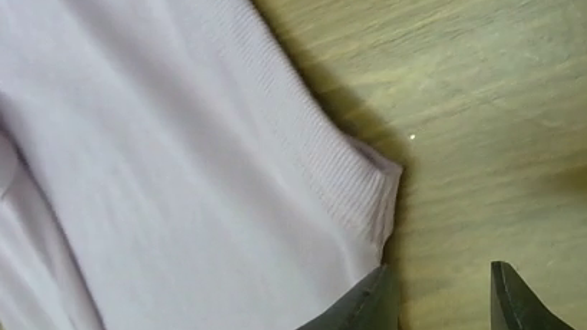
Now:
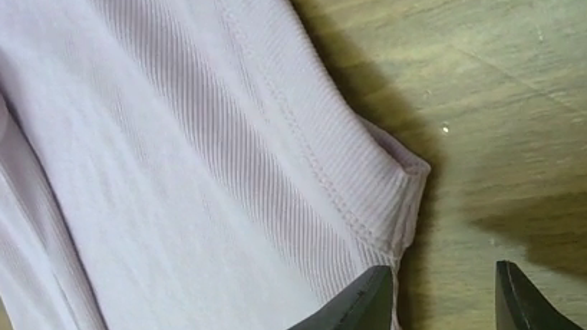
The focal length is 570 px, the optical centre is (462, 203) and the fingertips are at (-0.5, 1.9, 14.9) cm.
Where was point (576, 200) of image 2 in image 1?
[521, 185]
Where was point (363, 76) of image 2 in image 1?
[341, 98]
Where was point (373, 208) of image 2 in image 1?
[357, 206]
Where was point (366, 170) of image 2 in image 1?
[349, 174]
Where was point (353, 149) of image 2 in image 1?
[337, 158]
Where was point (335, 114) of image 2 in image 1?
[320, 130]
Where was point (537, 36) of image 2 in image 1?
[479, 56]
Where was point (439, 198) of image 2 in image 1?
[411, 194]
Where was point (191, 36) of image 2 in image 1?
[191, 76]
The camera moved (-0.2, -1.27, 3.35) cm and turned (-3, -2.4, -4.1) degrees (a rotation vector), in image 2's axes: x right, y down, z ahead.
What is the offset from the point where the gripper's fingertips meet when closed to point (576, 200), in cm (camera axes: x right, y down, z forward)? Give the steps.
Same point in image 1: (521, 185)
Lens distortion: small
Corrected for the turn = (521, 185) rotated by (3, 2.4, 4.1) degrees = (548, 160)
Shift in y = 160 - 200 = -40 px
Pixels from centre = 160 - 203 = -43 px
Depth = (focal length * move down - pixels from centre * move ahead) / shift = (570 * (-1.27) - (-43) * 3.35) / (-40) = (-723.9 - (-144.05)) / (-40) = -579.85 / (-40) = 14.5 cm
Right of the camera = (x - centre x) * depth / focal length = (576 - 462) * 14.5 / 570 = 2.9 cm
Down from the camera = (y - centre y) * depth / focal length = (200 - 203) * 14.5 / 570 = -0.1 cm
Offset = (right, down, depth) - fingertips = (2.9, -0.1, 14.5) - (-0.5, 1.9, 14.9) = (3.4, -2.0, -0.4) cm
Is that point where the fingertips would close? maybe
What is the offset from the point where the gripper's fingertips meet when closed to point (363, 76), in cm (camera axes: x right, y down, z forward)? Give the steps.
Same point in image 1: (341, 98)
Lens distortion: small
Corrected for the turn = (341, 98) rotated by (3, 2.4, 4.1) degrees = (373, 60)
Shift in y = 60 - 76 = -16 px
Pixels from centre = 60 - 203 = -143 px
Depth = (focal length * move down - pixels from centre * move ahead) / shift = (570 * (-1.27) - (-143) * 3.35) / (-16) = (-723.9 - (-479.05)) / (-16) = -244.85 / (-16) = 15.3 cm
Right of the camera = (x - centre x) * depth / focal length = (363 - 462) * 15.3 / 570 = -2.7 cm
Down from the camera = (y - centre y) * depth / focal length = (76 - 203) * 15.3 / 570 = -3.4 cm
Offset = (right, down, depth) - fingertips = (-2.7, -3.4, 15.3) - (-0.5, 1.9, 14.9) = (-2.2, -5.3, 0.4) cm
Is that point where the fingertips would close? no
